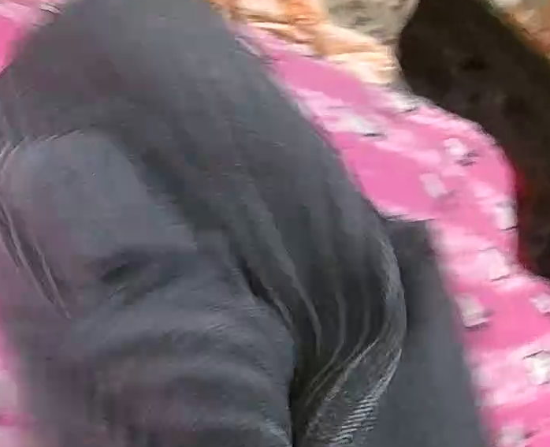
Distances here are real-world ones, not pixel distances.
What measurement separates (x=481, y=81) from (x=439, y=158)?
1.965 feet

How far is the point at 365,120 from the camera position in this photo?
20.91 inches

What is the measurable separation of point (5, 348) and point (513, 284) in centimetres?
59.2

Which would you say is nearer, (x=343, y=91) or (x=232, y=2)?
(x=343, y=91)

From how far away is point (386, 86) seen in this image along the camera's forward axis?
73.5 centimetres

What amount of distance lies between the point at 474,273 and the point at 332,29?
0.439m

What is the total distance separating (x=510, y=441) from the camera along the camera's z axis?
0.419m

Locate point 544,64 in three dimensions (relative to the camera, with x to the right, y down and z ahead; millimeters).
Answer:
(605, -384, 944)

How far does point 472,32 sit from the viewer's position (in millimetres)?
1102

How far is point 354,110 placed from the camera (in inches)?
20.88

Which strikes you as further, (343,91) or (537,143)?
(537,143)

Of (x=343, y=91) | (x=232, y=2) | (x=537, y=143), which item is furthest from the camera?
(x=537, y=143)

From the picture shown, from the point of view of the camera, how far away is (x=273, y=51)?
0.529 m

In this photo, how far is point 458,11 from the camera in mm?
1136

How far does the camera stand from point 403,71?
124.7cm

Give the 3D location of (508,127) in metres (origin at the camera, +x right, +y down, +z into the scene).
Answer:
(0.532, -0.237, 1.014)

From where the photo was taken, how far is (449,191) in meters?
0.566

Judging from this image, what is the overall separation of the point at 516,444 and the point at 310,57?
498 millimetres

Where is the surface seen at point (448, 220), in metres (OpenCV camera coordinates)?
(0.196, -0.008, 0.527)

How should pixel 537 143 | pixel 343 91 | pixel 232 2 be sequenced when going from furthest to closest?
1. pixel 537 143
2. pixel 232 2
3. pixel 343 91

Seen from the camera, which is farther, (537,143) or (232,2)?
(537,143)

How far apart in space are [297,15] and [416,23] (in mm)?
691

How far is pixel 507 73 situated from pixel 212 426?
45.51 inches
